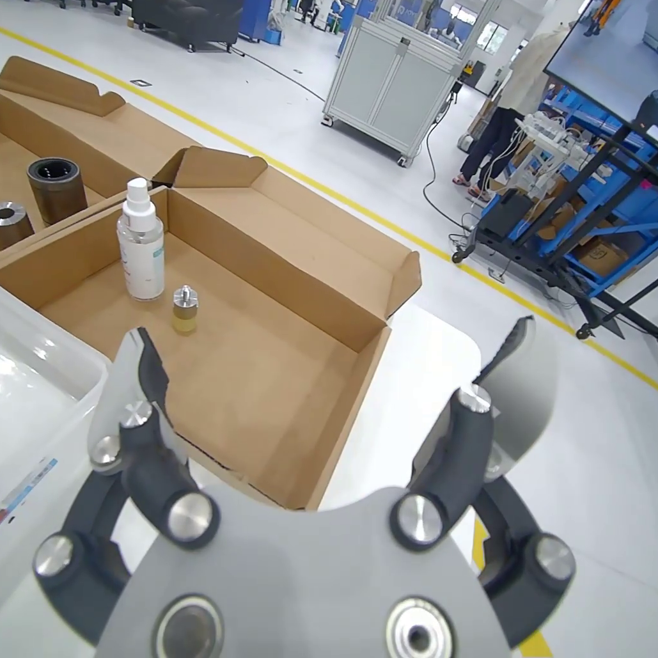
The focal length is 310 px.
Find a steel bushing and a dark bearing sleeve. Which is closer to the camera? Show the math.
Steel bushing: pixel (8, 224), depth ≈ 29.2 cm
Dark bearing sleeve: pixel (55, 190), depth ≈ 32.4 cm
Depths: 29.2 < 32.4
Closer to the camera: steel bushing
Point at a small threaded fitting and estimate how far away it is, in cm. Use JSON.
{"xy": [182, 312], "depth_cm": 31.7}
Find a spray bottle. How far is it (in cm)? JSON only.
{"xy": [141, 252], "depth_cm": 29.5}
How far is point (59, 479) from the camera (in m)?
0.210
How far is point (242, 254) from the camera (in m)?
0.396
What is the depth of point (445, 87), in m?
2.324
